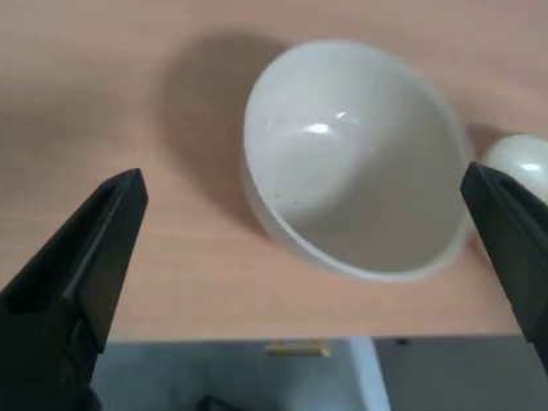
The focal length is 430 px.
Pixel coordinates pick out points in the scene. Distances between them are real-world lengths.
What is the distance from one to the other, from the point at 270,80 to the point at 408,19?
21.7 centimetres

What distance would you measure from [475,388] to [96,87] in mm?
703

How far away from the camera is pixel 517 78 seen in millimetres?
401

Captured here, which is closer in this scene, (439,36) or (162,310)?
(162,310)

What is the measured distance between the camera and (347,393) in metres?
1.058

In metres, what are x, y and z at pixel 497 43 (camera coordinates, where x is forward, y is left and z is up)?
(0.410, -0.217, 0.157)

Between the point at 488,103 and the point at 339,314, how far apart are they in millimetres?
246

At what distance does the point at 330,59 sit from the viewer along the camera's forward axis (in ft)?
0.787

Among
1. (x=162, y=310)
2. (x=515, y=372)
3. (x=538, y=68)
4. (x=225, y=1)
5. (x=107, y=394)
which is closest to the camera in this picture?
(x=162, y=310)

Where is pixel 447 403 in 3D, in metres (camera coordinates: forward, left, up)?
(0.739, -0.301, -0.344)

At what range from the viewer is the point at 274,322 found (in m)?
0.235

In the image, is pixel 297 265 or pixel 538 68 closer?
pixel 297 265

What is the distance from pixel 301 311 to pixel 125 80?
0.172m

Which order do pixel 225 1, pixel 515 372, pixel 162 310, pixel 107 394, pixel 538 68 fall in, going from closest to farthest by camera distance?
pixel 162 310
pixel 225 1
pixel 538 68
pixel 515 372
pixel 107 394

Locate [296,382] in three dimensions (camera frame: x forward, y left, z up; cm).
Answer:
(102.2, -5.4, -42.3)

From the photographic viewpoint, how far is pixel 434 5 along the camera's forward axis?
39.6cm

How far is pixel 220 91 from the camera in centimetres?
27.7

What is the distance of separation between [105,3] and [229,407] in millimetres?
878

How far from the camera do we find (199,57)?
0.281 m

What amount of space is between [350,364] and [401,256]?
3.055ft

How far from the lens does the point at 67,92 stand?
0.241 meters

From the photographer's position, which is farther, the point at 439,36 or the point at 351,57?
the point at 439,36

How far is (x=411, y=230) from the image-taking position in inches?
9.57
